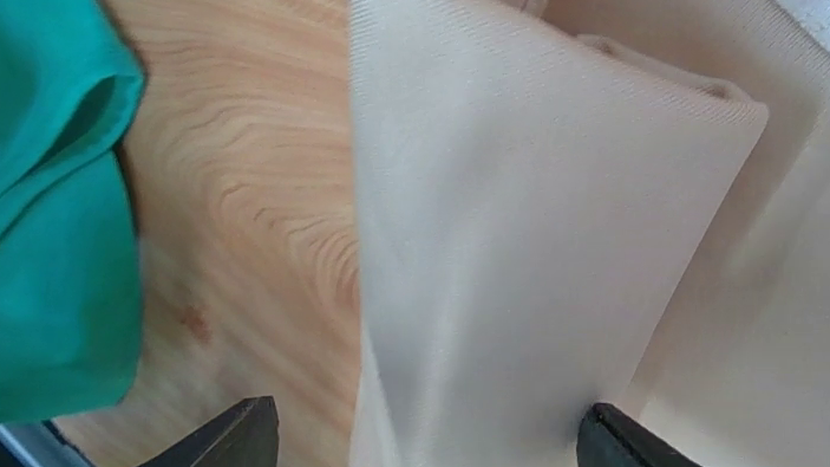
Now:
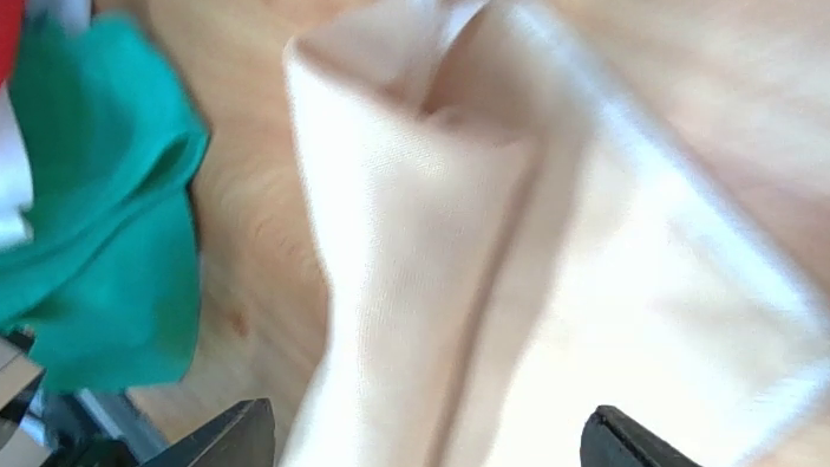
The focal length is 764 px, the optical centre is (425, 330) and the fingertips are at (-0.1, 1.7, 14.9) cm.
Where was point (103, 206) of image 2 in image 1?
[2, 179]
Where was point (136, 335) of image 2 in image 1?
[60, 349]
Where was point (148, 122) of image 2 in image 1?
[58, 62]
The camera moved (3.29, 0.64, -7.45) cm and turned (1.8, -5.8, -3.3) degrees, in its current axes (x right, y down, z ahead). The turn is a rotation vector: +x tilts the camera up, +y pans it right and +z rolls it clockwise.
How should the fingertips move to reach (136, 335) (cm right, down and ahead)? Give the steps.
In image 1: (60, 349)
Lens distortion: small
With the camera's turn undone = (60, 349) rotated by (-1.8, 5.8, 3.3) degrees = (149, 354)
Parallax in y = 354 - 335 = 19 px
Pixels from centre = 354 - 330 = 24 px
Depth = (focal length * move down - pixels from centre * move ahead) / parallax = (764 * 0.64 - 24 * (-7.45)) / 19 = (488.96 - (-178.8)) / 19 = 667.76 / 19 = 35.1 cm
Right of the camera = (x - centre x) * depth / focal length = (136 - 425) * 35.1 / 764 = -13.3 cm
Down from the camera = (y - centre y) * depth / focal length = (335 - 330) * 35.1 / 764 = 0.2 cm
From the fingertips = (right, down, depth) - fingertips = (-13.3, 0.2, 35.1) - (-0.1, 1.7, 14.9) = (-13.2, -1.5, 20.2) cm
If I closed now, would that point be between the fingertips? no
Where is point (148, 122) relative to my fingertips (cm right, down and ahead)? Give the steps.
In image 1: (58, 62)
Lens distortion: small
With the camera's turn undone = (58, 62) rotated by (-1.8, 5.8, 3.3) degrees = (167, 81)
Parallax in y = 81 - 122 = -41 px
Pixels from centre = 81 - 330 = -249 px
Depth = (focal length * move down - pixels from centre * move ahead) / parallax = (764 * 0.64 - (-249) * (-7.45)) / (-41) = (488.96 - 1855.05) / (-41) = -1366.09 / (-41) = 33.3 cm
Right of the camera = (x - centre x) * depth / focal length = (148 - 425) * 33.3 / 764 = -12.1 cm
Down from the camera = (y - centre y) * depth / focal length = (122 - 330) * 33.3 / 764 = -9.1 cm
From the fingertips = (right, down, depth) - fingertips = (-12.1, -9.1, 33.3) - (-0.1, 1.7, 14.9) = (-12.0, -10.8, 18.4) cm
If I closed now, would that point be between the fingertips? no
